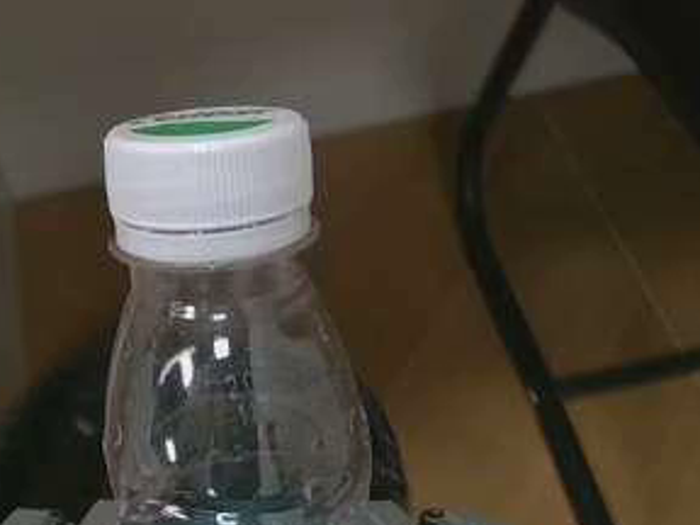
Q: Guess how far the spot at pixel (42, 71) is from the lens. Report lengths in cm. Answer in JSON.
A: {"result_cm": 93.2}
Q: distance from the spot at pixel (635, 251) to the spot at pixel (657, 224)? Report lengths in cm. Answer in JSON.
A: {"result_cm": 4.6}
Q: The spot at pixel (635, 251) is how far from the camera? Report lengths in cm. Answer in JSON.
A: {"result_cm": 98.2}
Q: Checking: how far is the spot at pixel (684, 227) from my camera right now? Report lengths in cm. Answer in JSON.
A: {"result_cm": 100.5}
Q: farther from camera: the spot at pixel (657, 224) than the spot at pixel (672, 497)? Answer in JSON.
A: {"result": true}
